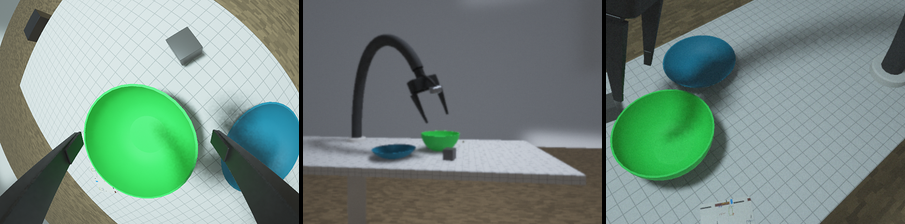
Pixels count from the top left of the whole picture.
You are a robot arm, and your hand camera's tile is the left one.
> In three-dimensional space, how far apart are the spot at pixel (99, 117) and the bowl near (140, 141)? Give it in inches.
Approximately 3.4 inches.
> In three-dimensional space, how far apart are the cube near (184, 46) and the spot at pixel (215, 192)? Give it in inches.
Approximately 10.5 inches.
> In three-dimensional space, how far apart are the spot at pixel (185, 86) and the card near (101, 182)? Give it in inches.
Approximately 11.2 inches.
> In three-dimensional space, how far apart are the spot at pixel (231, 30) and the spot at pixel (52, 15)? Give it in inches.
Approximately 18.5 inches.
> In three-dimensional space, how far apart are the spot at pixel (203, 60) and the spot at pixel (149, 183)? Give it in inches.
Approximately 8.7 inches.
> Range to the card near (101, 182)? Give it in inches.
Roughly 12.2 inches.
